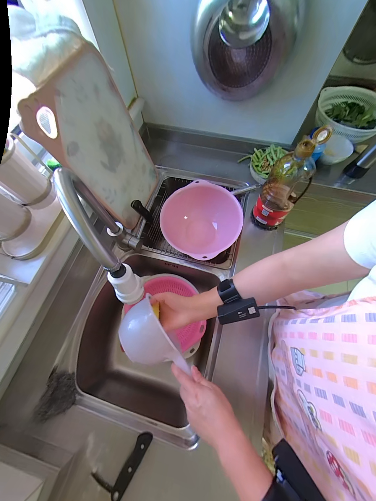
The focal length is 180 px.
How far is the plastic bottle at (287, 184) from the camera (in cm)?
47.7
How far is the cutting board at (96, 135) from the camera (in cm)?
48.4
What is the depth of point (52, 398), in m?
0.41
